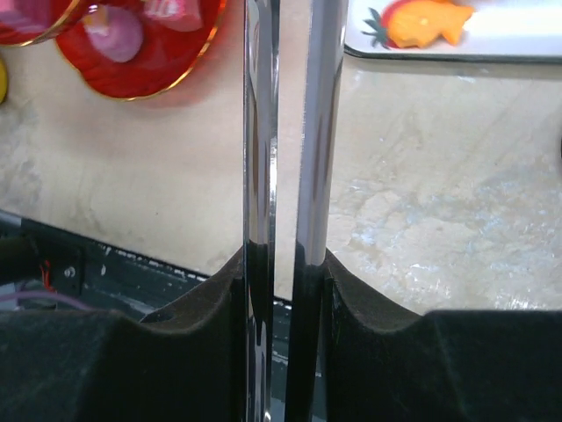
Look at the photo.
1. Is the pink sweet at (178, 15) found to the left or right of the tray at (506, 30) in this wrist-cam image?
Left.
2. Would the fingertips overshoot the tray at (506, 30) if the gripper advanced 0.31 m?
Yes.
